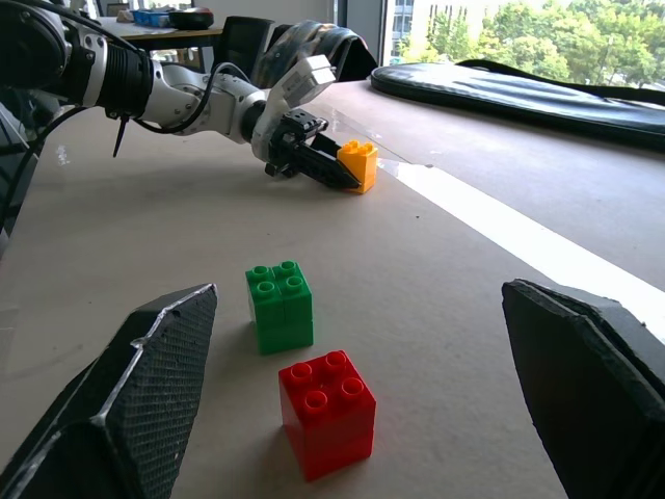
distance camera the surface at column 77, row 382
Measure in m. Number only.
0.06

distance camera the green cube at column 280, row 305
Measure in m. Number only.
0.22

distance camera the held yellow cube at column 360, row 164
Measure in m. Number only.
0.39

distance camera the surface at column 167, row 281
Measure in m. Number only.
0.28

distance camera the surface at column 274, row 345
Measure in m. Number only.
0.23

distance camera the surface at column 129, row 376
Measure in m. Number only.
0.06

